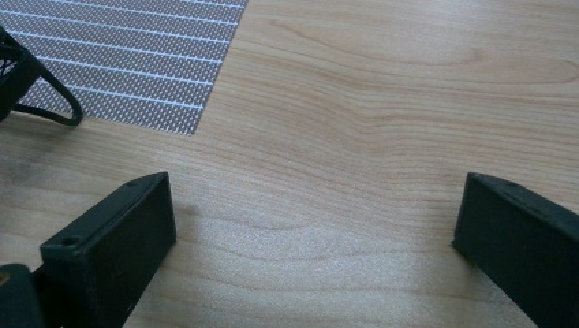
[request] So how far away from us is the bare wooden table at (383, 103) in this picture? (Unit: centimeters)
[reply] 12.2 centimeters
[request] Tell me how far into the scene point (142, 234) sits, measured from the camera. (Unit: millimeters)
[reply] 69 millimeters
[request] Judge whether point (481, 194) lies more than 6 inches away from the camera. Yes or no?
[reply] No
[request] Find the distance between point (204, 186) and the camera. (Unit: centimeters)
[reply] 10.5 centimeters
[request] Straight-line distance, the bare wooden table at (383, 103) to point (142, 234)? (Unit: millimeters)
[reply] 99 millimeters
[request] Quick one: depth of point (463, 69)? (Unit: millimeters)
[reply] 130 millimeters
